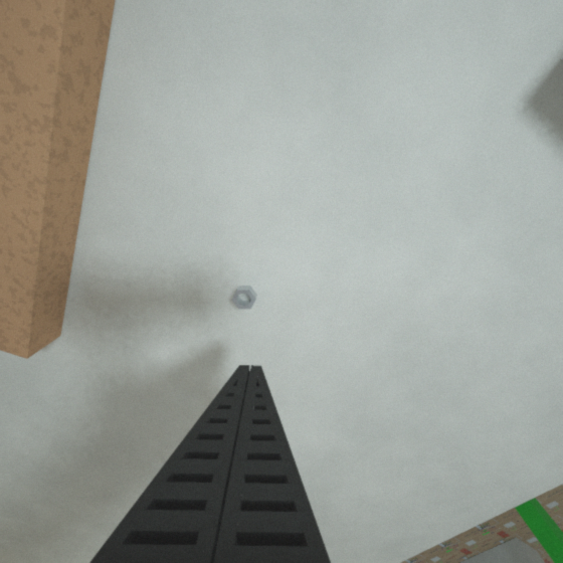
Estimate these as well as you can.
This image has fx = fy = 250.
**Question:** Is the separation between the point at (146, 169) and the camera under 90 mm?
**Answer:** No.

**Question:** What is the Euclidean distance between the point at (255, 79) and the nut at pixel (244, 303)? Answer in millimeters.
**Answer:** Estimated: 114 mm.

**Question:** How far is the nut at pixel (244, 303) from where the picture was taken? Answer in millimeters.
**Answer:** Around 152 mm.

**Question:** What depth would a depth sensor at the camera report for the point at (255, 79)? Answer in millimeters.
**Answer:** It's about 113 mm away.

**Question:** Range to the point at (38, 398)? Answer in millimeters.
**Answer:** 185 mm or so.

**Question:** Depth reading at the point at (392, 129)? Answer in millimeters.
**Answer:** Approximately 120 mm.

**Question:** what is distance of the point at (407, 480) to the camera
Answer in millimeters.
**Answer:** 223 mm, roughly.

**Question:** Which is nearer in depth, the point at (370, 266) or the point at (144, 438)?
**Answer:** That's the point at (370, 266).

